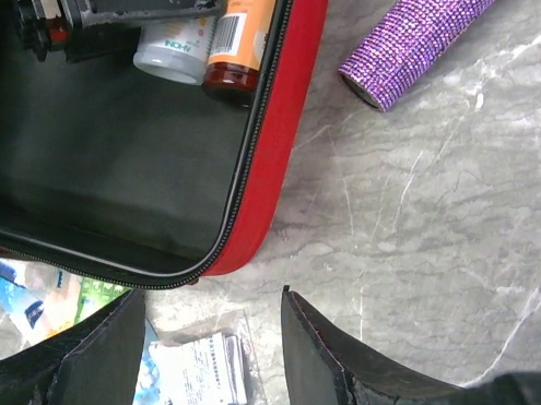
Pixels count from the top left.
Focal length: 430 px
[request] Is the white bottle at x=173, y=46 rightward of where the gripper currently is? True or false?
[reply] False.
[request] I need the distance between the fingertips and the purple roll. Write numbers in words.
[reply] Nineteen centimetres.
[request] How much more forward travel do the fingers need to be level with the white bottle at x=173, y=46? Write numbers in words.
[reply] Sixteen centimetres.
